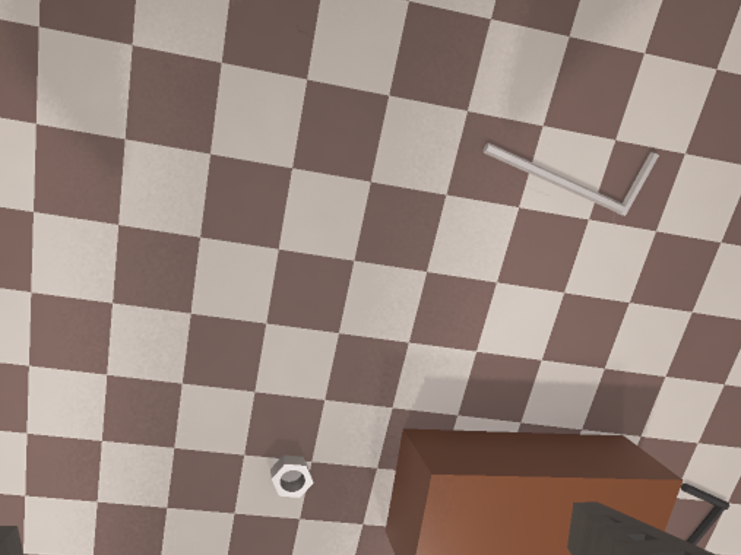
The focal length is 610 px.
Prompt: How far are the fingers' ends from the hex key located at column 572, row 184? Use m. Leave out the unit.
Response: 0.145

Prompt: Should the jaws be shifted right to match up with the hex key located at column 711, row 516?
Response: yes

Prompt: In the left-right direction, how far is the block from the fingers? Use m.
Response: right by 0.072

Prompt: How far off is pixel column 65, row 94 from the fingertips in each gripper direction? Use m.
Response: left by 0.062, then up by 0.081, then forward by 0.089

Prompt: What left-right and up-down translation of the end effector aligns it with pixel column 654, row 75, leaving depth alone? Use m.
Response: right by 0.109, then up by 0.087

